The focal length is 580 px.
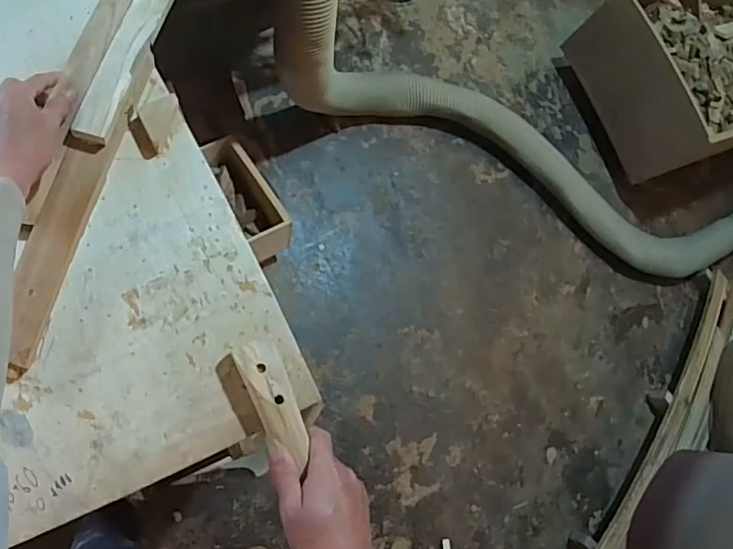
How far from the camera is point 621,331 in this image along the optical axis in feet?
6.31

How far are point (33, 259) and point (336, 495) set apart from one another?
381 mm

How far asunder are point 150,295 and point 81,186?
0.14 meters

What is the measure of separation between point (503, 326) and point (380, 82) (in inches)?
31.37

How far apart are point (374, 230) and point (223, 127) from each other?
0.51 m

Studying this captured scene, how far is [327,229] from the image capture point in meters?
1.64

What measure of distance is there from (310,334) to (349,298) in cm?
15.3

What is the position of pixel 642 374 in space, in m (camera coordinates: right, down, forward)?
(1.018, 0.299, 1.896)

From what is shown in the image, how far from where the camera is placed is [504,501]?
5.388ft

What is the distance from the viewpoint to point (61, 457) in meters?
0.50

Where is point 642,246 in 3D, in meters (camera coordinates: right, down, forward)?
(1.037, -0.134, 1.975)

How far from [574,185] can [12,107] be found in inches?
70.83

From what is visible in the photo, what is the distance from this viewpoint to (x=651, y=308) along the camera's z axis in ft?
6.53

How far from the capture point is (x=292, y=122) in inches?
65.07

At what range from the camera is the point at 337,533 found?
0.50 metres

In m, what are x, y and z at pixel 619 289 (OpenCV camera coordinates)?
(0.919, 0.021, 1.939)

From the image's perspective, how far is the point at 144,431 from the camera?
53.2 cm

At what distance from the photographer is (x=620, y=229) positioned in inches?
77.44
